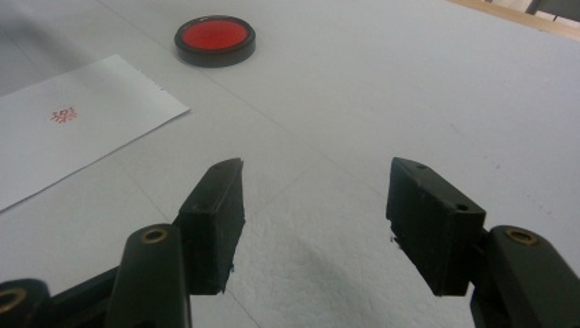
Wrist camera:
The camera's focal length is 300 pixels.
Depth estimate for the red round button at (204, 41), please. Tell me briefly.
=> The camera is separated from the red round button at (204, 41) by 24.7 cm.
